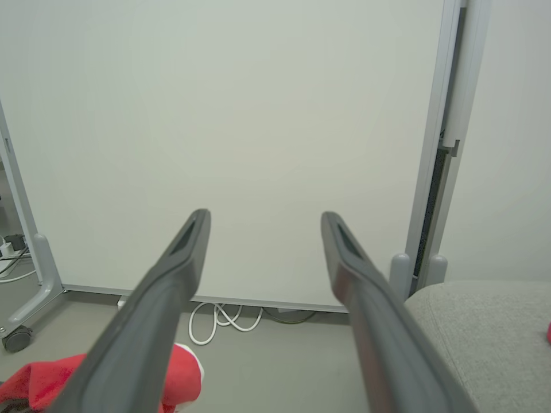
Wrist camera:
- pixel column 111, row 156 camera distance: 64.8 cm
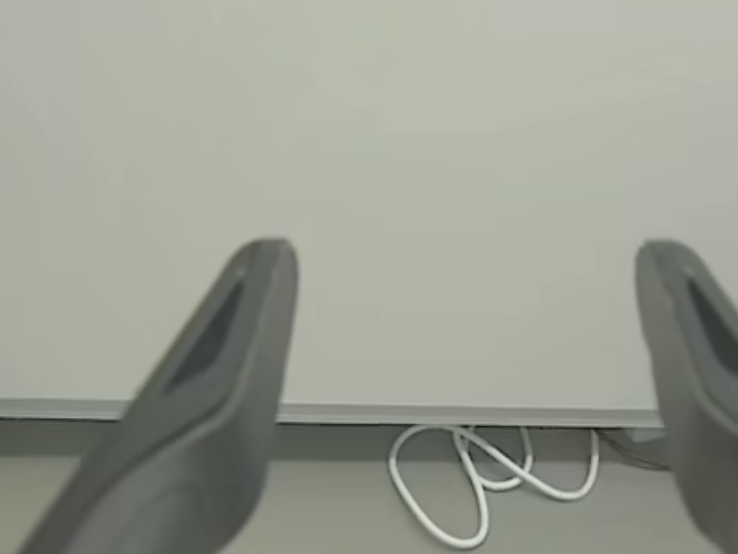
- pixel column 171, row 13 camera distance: 65.9 cm
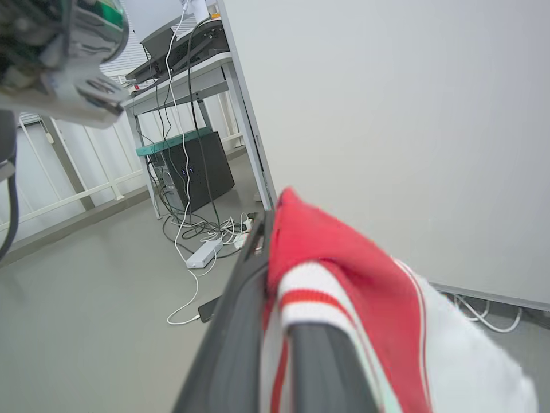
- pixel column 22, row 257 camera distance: 216.6 cm
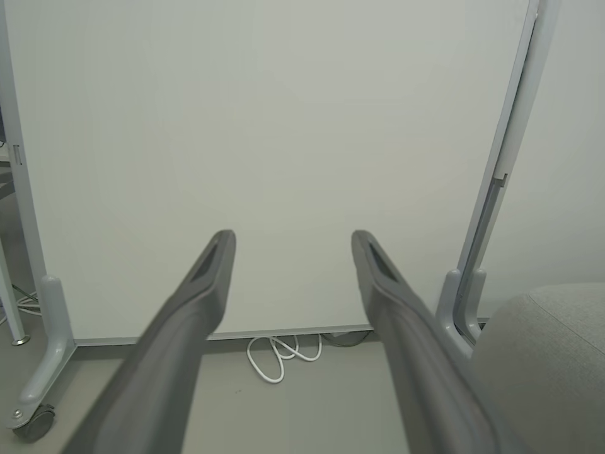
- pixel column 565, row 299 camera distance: 52.2 cm
